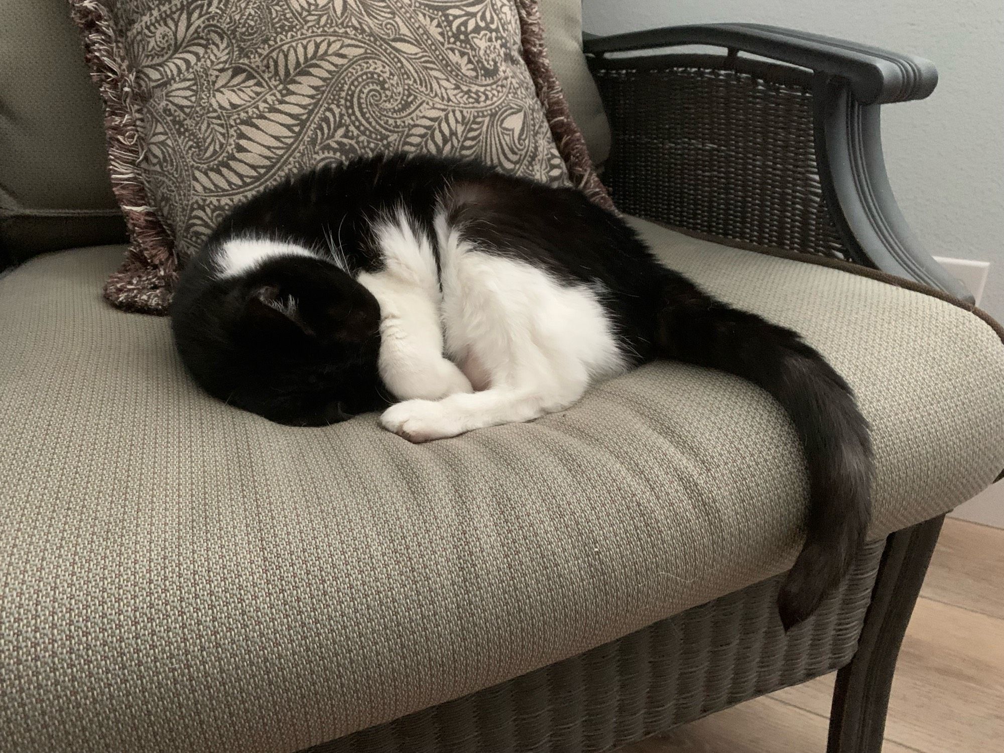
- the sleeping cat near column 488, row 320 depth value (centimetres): 74.7
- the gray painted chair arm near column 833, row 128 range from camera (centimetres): 83.2
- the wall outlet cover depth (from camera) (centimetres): 110.0
